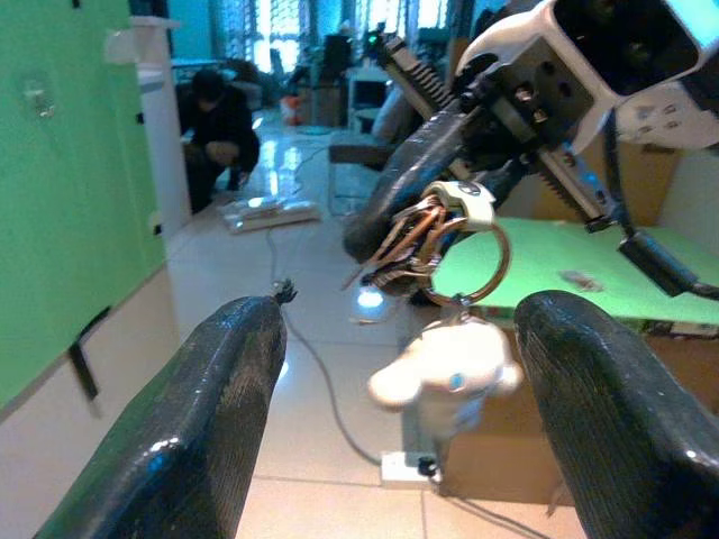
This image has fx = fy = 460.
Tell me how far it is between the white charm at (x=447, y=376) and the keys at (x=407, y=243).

4.3 cm or so.

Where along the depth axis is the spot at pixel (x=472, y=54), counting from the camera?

Roughly 17.0 cm.

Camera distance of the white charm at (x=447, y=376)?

I'd estimate 13.8 cm.

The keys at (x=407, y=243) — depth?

13.0 cm, roughly.

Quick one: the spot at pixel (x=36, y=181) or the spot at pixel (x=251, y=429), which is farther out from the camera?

The spot at pixel (x=36, y=181) is more distant.

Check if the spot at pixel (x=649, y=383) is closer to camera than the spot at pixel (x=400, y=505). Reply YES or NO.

YES

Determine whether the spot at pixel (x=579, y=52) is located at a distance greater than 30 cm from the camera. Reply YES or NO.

NO

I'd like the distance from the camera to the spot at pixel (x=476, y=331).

Around 14.5 cm.

